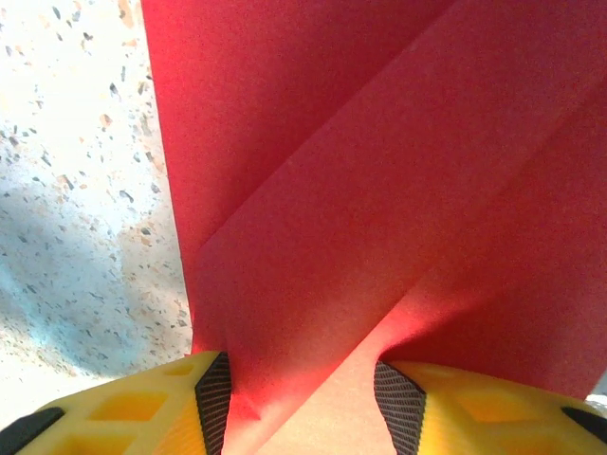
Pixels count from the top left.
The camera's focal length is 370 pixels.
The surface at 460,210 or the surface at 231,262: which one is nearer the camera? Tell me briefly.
That's the surface at 460,210.
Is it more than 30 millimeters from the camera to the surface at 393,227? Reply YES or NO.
YES
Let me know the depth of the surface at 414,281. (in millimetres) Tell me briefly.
The surface at 414,281 sits about 73 millimeters away.
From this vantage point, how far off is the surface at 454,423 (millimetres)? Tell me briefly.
It's about 58 millimeters away.
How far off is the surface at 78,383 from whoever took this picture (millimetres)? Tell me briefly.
Approximately 173 millimeters.
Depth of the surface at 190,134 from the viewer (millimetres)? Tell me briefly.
79 millimeters or so.
